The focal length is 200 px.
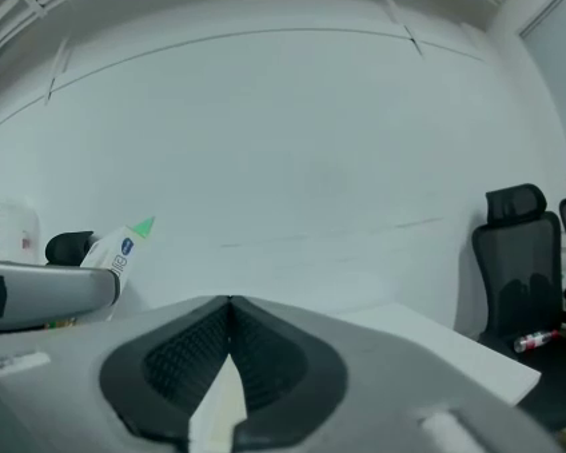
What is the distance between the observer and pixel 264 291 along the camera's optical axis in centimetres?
77.9

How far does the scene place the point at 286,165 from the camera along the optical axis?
796 mm

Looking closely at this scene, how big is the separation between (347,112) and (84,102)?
4.713ft

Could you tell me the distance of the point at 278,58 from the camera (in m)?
0.80

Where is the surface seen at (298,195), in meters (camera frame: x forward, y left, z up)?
(0.802, -0.063, 0.120)

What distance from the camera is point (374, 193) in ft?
2.78

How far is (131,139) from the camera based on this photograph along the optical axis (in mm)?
696

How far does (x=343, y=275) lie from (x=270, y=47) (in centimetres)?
113.3

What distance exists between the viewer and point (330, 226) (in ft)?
2.68

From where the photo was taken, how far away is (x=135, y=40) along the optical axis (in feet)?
2.26

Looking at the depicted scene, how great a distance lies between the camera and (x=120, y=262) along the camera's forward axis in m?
0.11

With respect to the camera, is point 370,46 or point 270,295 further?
point 370,46

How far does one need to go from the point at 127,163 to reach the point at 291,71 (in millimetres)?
903

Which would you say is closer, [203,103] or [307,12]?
[203,103]

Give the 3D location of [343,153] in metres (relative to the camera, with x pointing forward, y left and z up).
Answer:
(0.832, -0.268, 0.303)

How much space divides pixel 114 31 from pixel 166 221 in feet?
4.82

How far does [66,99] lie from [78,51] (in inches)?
20.14

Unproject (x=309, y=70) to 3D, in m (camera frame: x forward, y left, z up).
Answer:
(0.822, -0.165, 0.744)

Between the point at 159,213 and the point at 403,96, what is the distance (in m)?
1.32

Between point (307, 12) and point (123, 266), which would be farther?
point (307, 12)

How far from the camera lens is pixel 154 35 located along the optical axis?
27.81 inches
